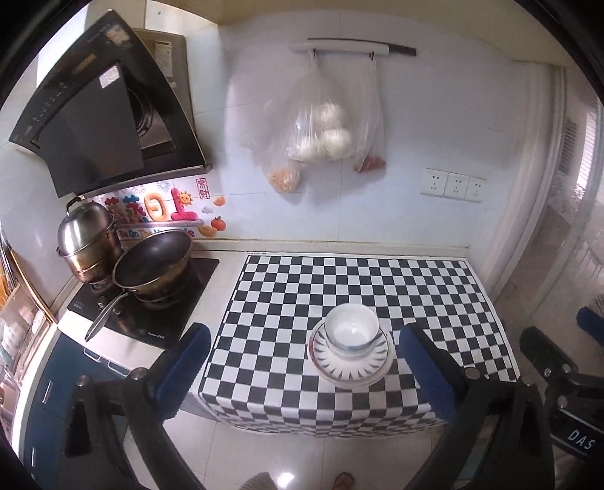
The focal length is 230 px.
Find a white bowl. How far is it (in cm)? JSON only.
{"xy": [351, 325], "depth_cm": 44.3}
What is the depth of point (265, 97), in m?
0.497
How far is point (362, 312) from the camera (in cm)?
45.8
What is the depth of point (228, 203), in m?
0.724
